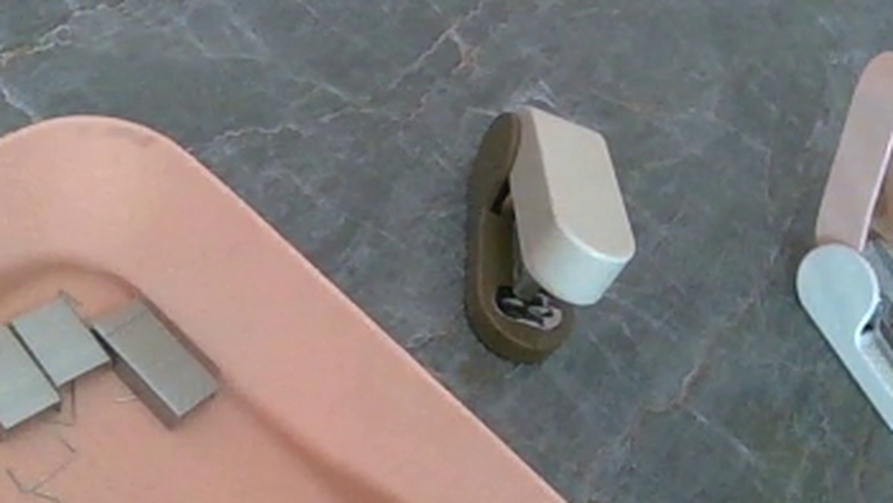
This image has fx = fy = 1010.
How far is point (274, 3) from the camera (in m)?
0.290
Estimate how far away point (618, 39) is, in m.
0.349
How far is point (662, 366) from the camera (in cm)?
27.1
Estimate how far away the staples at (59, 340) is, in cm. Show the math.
Real size ≈ 1.7 cm
Edges: (36, 309), (83, 373)
Size in the image = √((83 - 36)² + (373 - 309)²) = 79 px
Distance from the camera = focal length × real size / size in the image = 1010 × 1.7 / 79 = 21.7 cm
